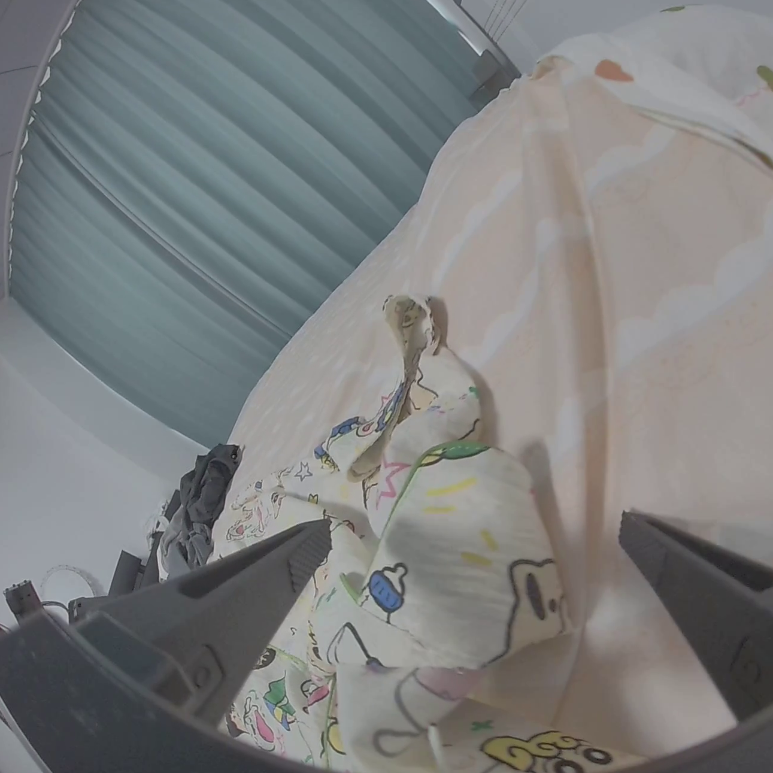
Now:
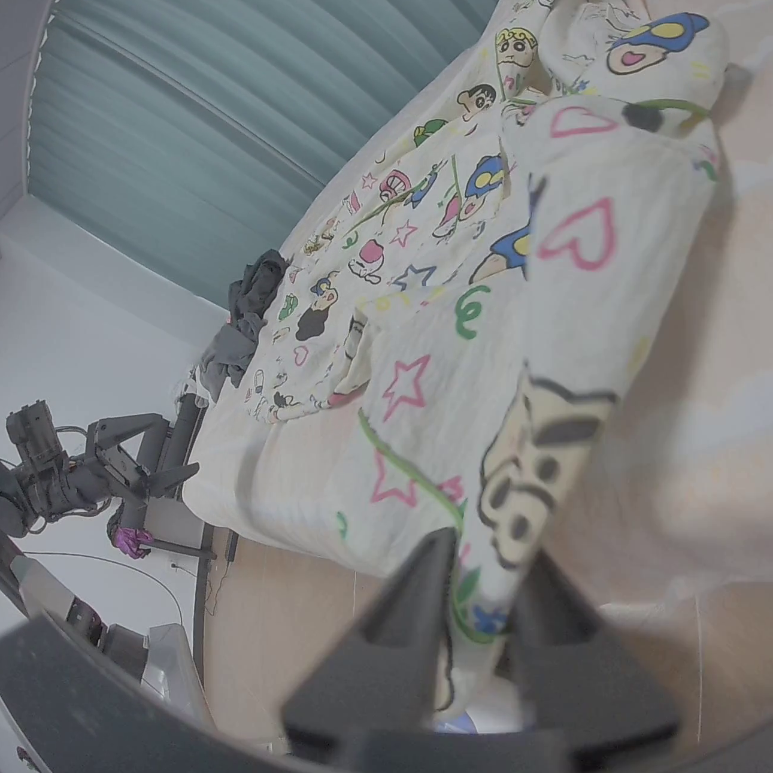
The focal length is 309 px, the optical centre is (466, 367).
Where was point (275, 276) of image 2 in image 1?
[223, 481]
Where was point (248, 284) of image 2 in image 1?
[197, 484]
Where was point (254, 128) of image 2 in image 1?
[215, 274]
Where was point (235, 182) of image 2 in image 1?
[200, 325]
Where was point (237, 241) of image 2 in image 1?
[205, 379]
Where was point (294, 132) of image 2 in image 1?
[254, 280]
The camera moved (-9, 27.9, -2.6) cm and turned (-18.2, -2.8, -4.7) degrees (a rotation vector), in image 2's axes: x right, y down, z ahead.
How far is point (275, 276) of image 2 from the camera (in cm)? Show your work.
Match in image 1: (223, 481)
Lens distortion: too large to triangulate
Estimated depth ≈ 78.6 cm
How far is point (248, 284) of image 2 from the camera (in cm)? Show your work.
Match in image 1: (197, 484)
Lens distortion: too large to triangulate
Estimated depth ≈ 75.2 cm
